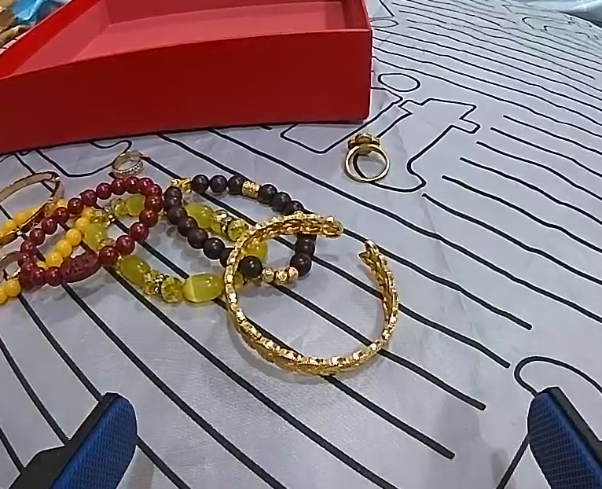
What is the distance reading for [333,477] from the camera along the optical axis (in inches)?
4.83

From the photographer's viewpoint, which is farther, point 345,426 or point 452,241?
point 452,241

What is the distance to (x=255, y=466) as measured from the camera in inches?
4.99

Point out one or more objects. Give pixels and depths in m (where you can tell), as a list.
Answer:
- empty red box [172,93]: 0.235 m
- dark bead bracelet [205,243]
- gold leaf bangle [321,365]

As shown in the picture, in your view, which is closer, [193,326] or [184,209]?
[193,326]

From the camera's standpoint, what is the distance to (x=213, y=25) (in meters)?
0.385

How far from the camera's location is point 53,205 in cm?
20.8

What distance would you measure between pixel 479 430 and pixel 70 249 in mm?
173

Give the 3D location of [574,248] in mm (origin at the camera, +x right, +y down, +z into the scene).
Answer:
(111, 1, 176)

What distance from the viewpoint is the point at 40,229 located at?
0.194m

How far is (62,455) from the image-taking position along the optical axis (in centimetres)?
8.2

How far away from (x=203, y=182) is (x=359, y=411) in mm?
121

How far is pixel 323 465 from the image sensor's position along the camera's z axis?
0.126 metres

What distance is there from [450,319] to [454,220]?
5.1 cm

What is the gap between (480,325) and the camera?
0.156m

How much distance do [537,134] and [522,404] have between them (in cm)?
16.2

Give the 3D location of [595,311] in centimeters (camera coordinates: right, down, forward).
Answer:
(10.7, 2.4, 15.4)
